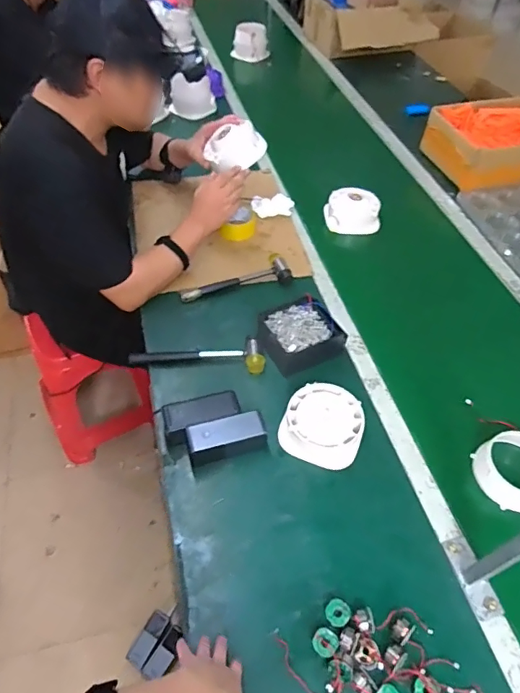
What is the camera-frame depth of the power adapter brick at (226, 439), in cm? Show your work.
Edge pixels: (187, 447), (264, 425)
Physical span across the view: about 13.4 cm
Span in the image = sqrt((264 - 187)^2 + (447 - 425)^2) = 80 px
Focal length: about 480 px
Depth = focal length * physical span / span in the image = 480 * 13.4 / 80 = 80.4 cm
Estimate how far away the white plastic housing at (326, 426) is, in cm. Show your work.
Edge pixels: (285, 409), (362, 440)
Physical span across the view: about 14.3 cm
Span in the image = sqrt((362 - 285)^2 + (440 - 409)^2) = 83 px
Depth = focal length * physical span / span in the image = 480 * 14.3 / 83 = 82.7 cm
